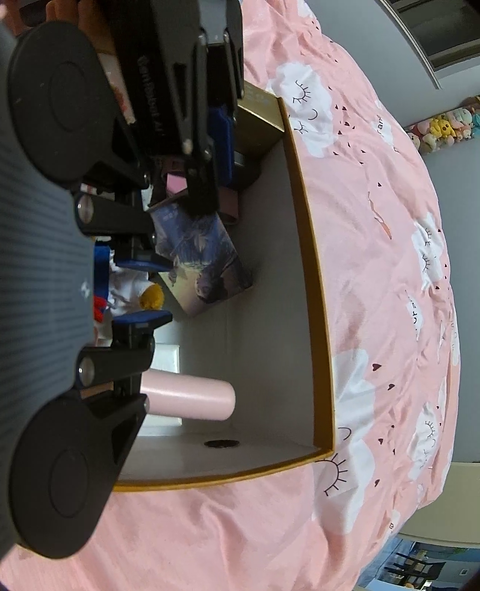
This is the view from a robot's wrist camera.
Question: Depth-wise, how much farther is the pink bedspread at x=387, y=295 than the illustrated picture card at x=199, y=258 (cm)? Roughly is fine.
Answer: 16 centimeters

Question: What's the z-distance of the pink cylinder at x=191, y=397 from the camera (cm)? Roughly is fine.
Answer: 15 centimeters

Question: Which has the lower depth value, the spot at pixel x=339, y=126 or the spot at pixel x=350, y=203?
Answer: the spot at pixel x=350, y=203

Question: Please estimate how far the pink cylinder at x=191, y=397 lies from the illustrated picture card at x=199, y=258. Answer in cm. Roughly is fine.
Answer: 10 centimeters

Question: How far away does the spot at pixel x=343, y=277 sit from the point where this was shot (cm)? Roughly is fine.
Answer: 31 centimeters

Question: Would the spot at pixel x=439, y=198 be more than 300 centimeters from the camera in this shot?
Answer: nope

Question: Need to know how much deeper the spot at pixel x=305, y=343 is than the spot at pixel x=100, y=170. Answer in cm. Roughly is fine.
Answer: 9 centimeters

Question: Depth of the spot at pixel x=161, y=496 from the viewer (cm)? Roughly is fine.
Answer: 13 centimeters

